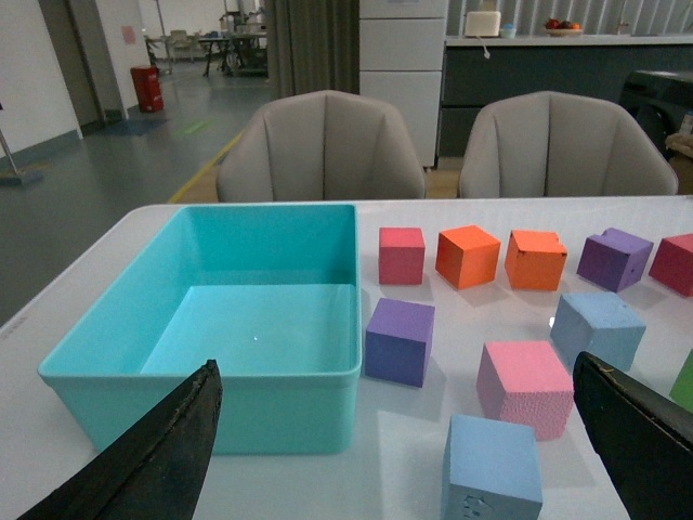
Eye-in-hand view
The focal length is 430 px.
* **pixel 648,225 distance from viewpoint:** 0.759 meters
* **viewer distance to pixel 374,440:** 0.381 meters
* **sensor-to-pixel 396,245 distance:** 0.567 meters
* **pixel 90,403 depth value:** 0.321 meters
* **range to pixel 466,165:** 0.974 meters
